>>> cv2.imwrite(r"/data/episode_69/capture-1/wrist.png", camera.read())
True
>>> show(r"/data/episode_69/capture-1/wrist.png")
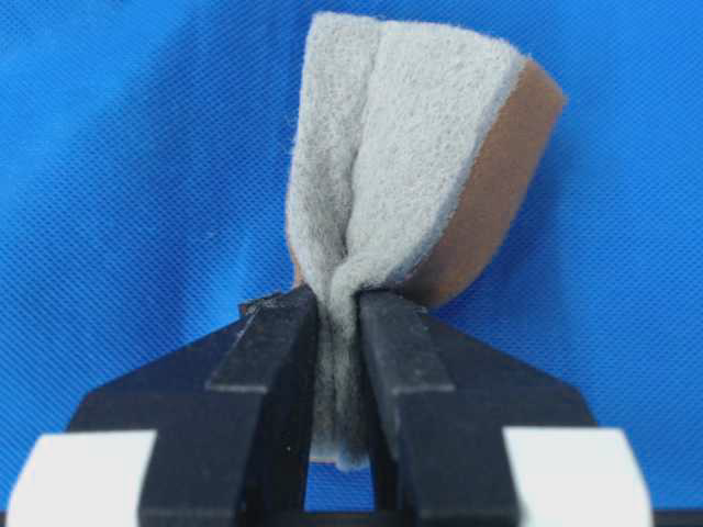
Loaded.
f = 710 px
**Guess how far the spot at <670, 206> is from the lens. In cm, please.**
16.7

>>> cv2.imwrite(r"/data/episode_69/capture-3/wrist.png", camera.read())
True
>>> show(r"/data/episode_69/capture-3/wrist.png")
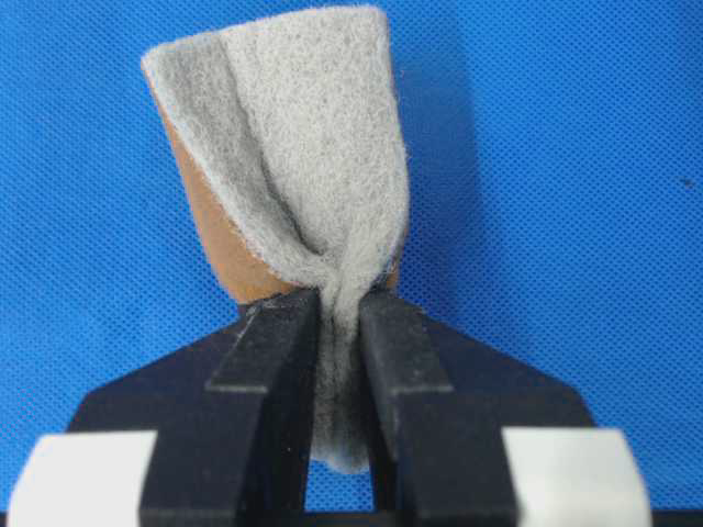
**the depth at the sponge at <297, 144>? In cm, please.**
15.8

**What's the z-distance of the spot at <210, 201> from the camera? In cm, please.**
15.3

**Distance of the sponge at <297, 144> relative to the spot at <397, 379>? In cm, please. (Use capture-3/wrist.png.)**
8.4

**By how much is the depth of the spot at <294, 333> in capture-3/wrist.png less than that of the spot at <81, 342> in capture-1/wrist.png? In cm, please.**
6.0

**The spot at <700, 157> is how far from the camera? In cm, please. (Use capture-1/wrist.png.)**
16.8

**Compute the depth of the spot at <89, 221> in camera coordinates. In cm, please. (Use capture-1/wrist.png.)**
17.5

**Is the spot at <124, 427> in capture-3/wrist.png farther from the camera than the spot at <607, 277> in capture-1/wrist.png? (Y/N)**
N.

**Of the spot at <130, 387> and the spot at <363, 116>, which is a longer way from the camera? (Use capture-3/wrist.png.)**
spot at <363, 116>

